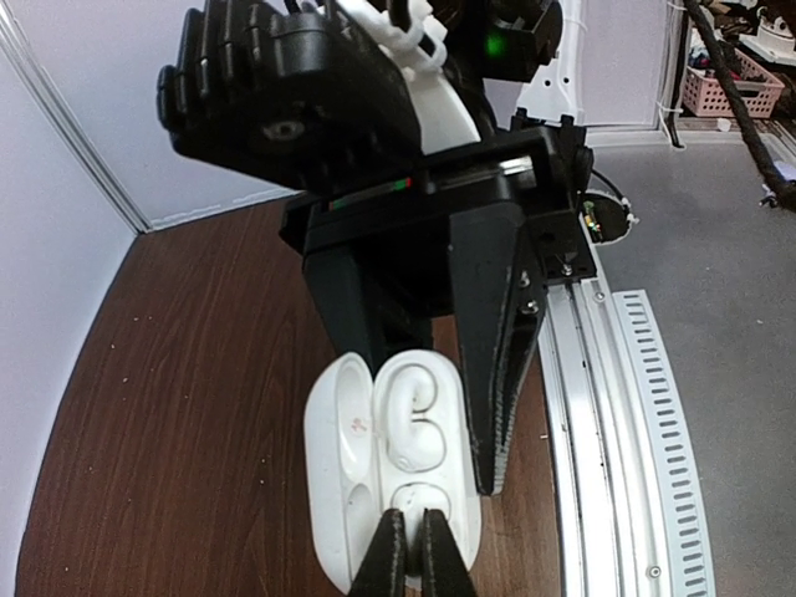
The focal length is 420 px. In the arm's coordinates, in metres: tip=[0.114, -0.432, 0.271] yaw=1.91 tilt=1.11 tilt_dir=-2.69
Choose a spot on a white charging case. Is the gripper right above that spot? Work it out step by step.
White charging case: at (355, 484)
Going straight down, the gripper lands at: (484, 570)
Offset right in the image ≈ -0.012 m
Offset up in the image ≈ 0.010 m
Image right, in the arm's axes = (cos(yaw), sin(yaw)) = (cos(1.91), sin(1.91)) = (-0.333, 0.943)
Image up, in the arm's axes = (-sin(yaw), cos(yaw)) = (-0.943, -0.333)
Move = offset right × image right + offset up × image up = -0.012 × (-0.333, 0.943) + 0.010 × (-0.943, -0.333) = (-0.005, -0.015) m
New position = tip + move = (0.114, -0.432) + (-0.005, -0.015) = (0.109, -0.447) m
Distance to move = √((-0.005)² + (-0.015)²) = 0.016 m
Lined up (within 0.02 m)? 0.016 < 0.02, so yes
